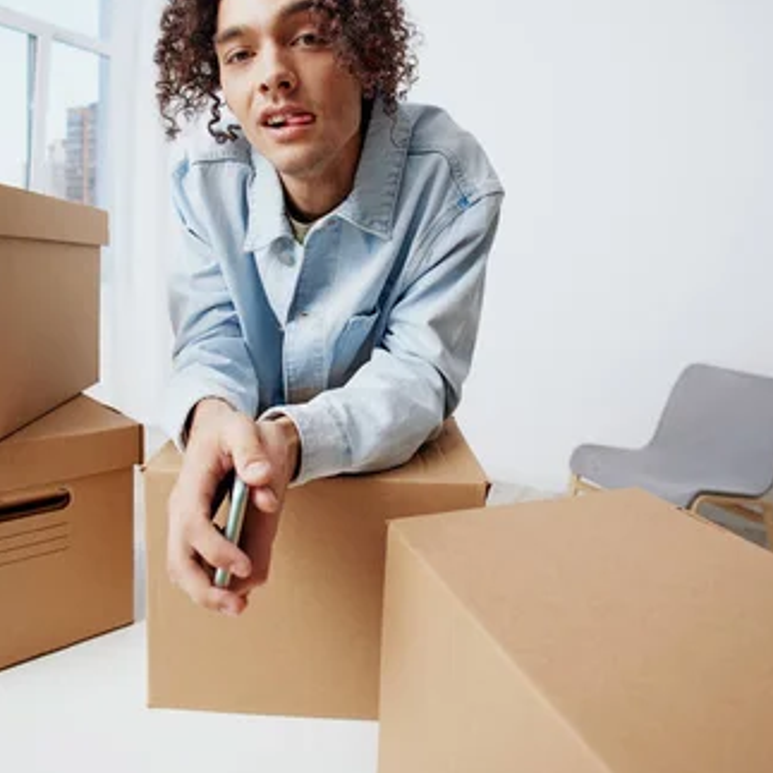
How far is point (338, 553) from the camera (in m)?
0.551
